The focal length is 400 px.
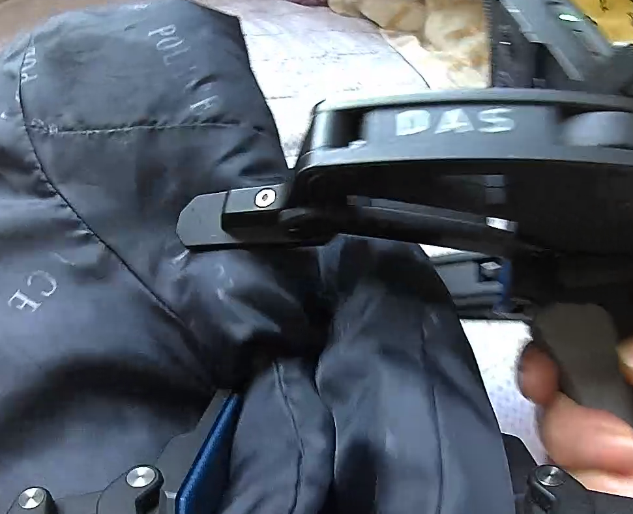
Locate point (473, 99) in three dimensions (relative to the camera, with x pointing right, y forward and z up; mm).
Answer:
(31, 72, 32)

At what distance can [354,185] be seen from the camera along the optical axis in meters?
0.082

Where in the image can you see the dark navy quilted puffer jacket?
(50,270)

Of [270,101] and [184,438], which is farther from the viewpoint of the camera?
[270,101]

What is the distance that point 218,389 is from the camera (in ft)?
0.378

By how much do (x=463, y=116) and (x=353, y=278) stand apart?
5.7 cm

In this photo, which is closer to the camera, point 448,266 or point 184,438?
point 184,438

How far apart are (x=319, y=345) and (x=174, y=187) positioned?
7.4 centimetres

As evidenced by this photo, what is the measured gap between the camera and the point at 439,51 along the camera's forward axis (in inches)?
17.73

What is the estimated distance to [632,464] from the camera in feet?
0.212

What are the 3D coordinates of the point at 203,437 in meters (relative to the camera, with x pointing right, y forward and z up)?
(-0.028, 0.087, -0.042)

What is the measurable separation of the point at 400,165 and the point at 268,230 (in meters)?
0.049

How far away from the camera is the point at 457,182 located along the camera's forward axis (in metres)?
0.072

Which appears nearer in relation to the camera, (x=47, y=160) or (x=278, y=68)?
(x=47, y=160)

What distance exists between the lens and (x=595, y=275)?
0.077 m

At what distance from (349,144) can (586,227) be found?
0.172 feet

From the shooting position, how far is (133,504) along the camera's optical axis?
61 millimetres

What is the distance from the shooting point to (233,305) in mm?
110
